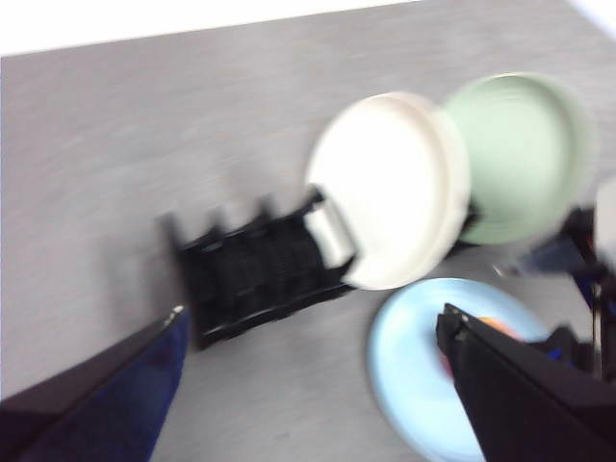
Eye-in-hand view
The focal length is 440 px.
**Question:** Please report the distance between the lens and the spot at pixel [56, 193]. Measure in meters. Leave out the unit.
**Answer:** 0.523

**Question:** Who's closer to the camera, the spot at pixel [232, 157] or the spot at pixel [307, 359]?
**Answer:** spot at pixel [307, 359]

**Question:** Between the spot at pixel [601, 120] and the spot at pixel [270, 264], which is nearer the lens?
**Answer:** spot at pixel [270, 264]

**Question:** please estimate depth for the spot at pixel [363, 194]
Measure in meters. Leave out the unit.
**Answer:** 0.493

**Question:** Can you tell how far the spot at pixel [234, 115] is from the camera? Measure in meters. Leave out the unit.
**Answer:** 0.638

